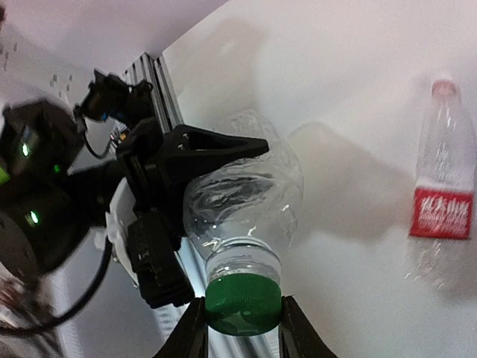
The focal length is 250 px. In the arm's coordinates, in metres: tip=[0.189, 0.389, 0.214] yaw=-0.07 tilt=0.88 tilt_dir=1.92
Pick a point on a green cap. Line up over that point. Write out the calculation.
Green cap: pixel (242, 301)
Where the gripper would land: (242, 309)
Error right in the picture ≈ 0.006 m
Error up in the picture ≈ 0.004 m
Picture right, in the arm's axes = (cos(yaw), sin(yaw)) = (cos(-0.07), sin(-0.07)) = (0.998, -0.070)
Picture up, in the arm's axes = (-sin(yaw), cos(yaw)) = (0.070, 0.998)
Move = error right · picture right + error up · picture up = 0.006 · (0.998, -0.070) + 0.004 · (0.070, 0.998) = (0.006, 0.004) m
Target = tip + move = (0.189, 0.389) + (0.006, 0.004) = (0.195, 0.393) m
Length of the move = √(0.006² + 0.004²) = 0.007 m
Lined up to begin with (within 0.02 m)? 0.007 < 0.02, so yes
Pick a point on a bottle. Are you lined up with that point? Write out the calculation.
Bottle: pixel (227, 194)
Where the gripper would land: (242, 309)
Error right in the picture ≈ -0.028 m
Error up in the picture ≈ 0.062 m
Picture right, in the arm's axes = (cos(yaw), sin(yaw)) = (cos(-0.07), sin(-0.07)) = (0.998, -0.070)
Picture up, in the arm's axes = (-sin(yaw), cos(yaw)) = (0.070, 0.998)
Move = error right · picture right + error up · picture up = -0.028 · (0.998, -0.070) + 0.062 · (0.070, 0.998) = (-0.024, 0.064) m
Target = tip + move = (0.189, 0.389) + (-0.024, 0.064) = (0.165, 0.453) m
Length of the move = √((-0.024)² + 0.064²) = 0.068 m
Lined up (within 0.02 m)? 0.068 ≥ 0.02, so no
